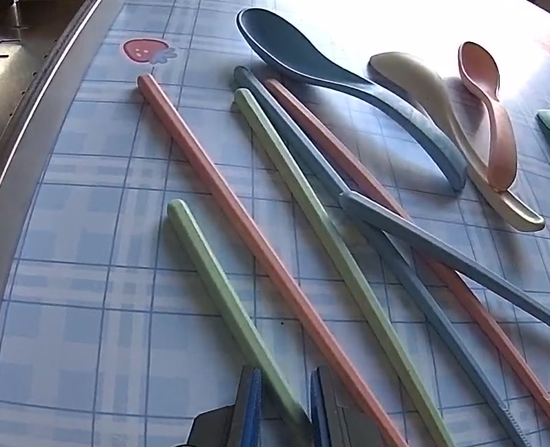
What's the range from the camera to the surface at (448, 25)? 33 centimeters from the camera.
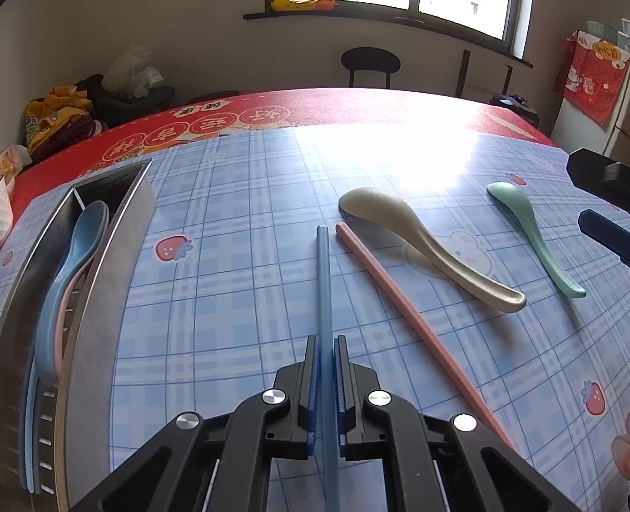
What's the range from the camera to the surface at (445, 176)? 24 centimeters from the camera.
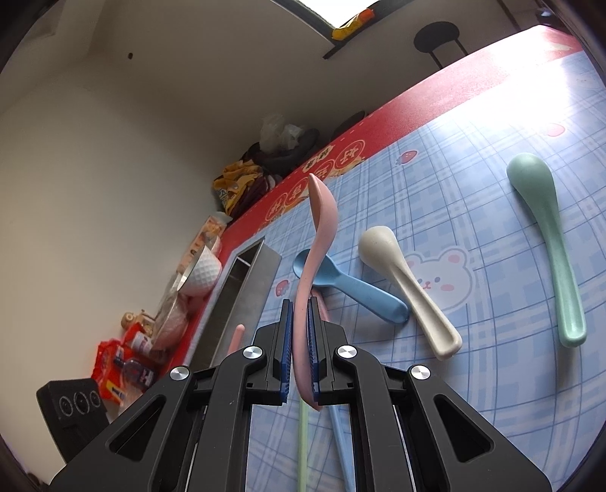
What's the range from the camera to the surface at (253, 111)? 113 centimeters from the camera.
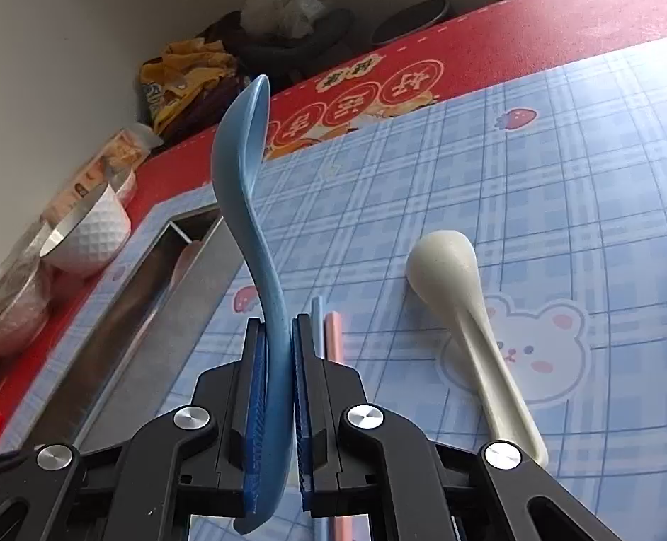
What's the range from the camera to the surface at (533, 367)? 16 centimeters from the camera.
